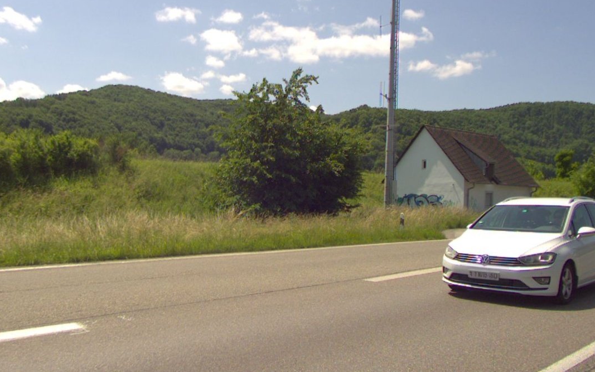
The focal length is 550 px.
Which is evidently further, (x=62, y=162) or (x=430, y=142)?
(x=430, y=142)

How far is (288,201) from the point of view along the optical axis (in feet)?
93.9

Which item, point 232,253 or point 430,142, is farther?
point 430,142

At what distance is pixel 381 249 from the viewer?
55.0ft

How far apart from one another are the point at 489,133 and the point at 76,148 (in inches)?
1368

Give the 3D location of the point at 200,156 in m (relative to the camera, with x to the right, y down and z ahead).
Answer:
(-7.01, -2.05, 39.59)

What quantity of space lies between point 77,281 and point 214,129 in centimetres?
2082

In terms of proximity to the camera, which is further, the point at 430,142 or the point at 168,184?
the point at 430,142

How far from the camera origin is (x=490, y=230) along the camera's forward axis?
954 cm

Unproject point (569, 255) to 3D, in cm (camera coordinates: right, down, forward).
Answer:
(391, 97, 873)

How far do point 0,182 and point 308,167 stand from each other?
16.1 metres

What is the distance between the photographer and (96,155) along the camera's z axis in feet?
106

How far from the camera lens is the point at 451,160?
42.6 metres

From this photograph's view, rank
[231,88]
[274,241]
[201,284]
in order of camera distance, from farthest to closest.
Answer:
[231,88], [274,241], [201,284]

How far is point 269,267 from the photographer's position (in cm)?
1199

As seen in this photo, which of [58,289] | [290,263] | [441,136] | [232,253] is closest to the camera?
[58,289]

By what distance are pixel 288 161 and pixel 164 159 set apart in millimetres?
11346

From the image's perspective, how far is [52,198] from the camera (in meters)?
26.5

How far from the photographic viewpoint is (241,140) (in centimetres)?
3024

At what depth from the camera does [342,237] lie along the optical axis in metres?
19.6

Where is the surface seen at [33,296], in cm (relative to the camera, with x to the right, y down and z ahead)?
(-397, 161, 786)

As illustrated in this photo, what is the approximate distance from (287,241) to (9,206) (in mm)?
14601

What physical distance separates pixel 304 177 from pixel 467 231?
2139 centimetres
